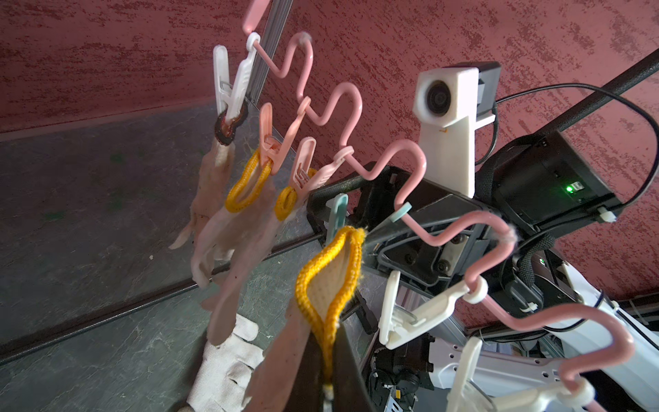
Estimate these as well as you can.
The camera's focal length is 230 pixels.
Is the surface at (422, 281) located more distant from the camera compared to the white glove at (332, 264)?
yes
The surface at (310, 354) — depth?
7.6 cm
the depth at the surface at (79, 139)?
43.2 cm
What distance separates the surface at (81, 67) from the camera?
39.9 cm
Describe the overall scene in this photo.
Pale glove-like items hang from clips on a wavy pink rack above a dark grey surface. Robot equipment with a white camera, black parts and cables fills the right side. The background is a mottled reddish-pink surface.
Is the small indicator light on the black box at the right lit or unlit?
Lit, glowing green
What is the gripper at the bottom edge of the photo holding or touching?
Its dark fingers are at the yellow edge of a pale, glove-like item.
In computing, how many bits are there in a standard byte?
A standard byte has eight bits.
